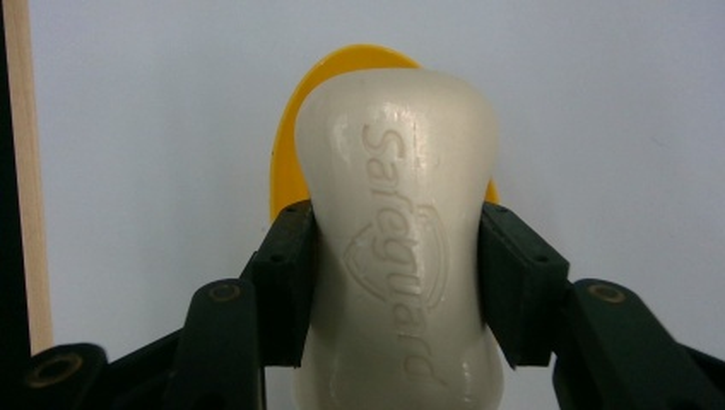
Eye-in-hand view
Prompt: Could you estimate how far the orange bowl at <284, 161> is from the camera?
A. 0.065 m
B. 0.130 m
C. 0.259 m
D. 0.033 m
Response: B

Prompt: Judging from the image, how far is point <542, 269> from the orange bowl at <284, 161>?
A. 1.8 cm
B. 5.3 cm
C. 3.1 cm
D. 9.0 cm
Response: D

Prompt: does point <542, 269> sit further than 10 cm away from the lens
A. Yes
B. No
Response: B

